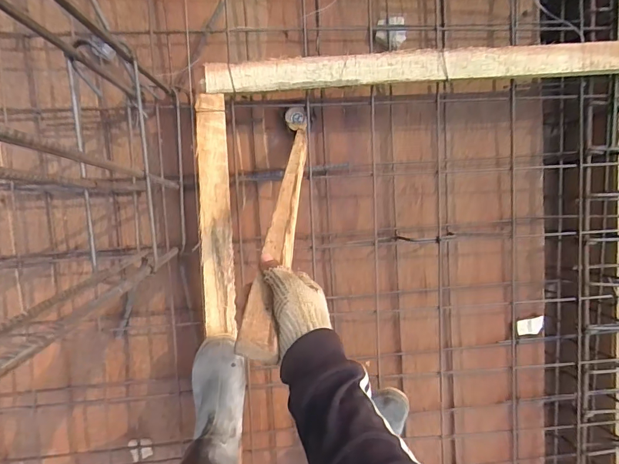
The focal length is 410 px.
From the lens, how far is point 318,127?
95.4 cm

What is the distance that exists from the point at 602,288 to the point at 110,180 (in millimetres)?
1238

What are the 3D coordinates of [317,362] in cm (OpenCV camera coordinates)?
(0.8, 12.2, 38.8)

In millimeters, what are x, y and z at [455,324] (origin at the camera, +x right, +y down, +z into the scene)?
(364, 231, 1044)

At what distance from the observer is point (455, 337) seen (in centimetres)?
105.0

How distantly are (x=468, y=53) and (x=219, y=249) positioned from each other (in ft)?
2.133

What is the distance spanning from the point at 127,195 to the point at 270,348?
0.646m

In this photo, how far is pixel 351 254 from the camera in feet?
3.307

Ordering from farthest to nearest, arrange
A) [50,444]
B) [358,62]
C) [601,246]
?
[601,246]
[50,444]
[358,62]

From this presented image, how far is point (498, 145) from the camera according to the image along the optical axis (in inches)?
39.83

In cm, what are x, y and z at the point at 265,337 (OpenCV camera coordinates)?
(-4.5, 10.8, 42.2)

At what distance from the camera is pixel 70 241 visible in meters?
0.923

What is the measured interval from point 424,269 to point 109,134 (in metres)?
0.796

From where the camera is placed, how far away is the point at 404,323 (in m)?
1.024

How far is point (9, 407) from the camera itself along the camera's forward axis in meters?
0.935

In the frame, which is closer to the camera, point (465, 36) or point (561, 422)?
point (465, 36)

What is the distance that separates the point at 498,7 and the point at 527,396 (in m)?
0.961

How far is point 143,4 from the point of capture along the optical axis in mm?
935

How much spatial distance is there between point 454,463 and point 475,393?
187 mm

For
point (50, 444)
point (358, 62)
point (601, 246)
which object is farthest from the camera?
point (601, 246)

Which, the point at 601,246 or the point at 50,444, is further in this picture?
the point at 601,246

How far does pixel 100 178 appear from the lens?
0.909 metres

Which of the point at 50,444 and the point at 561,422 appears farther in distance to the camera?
the point at 561,422
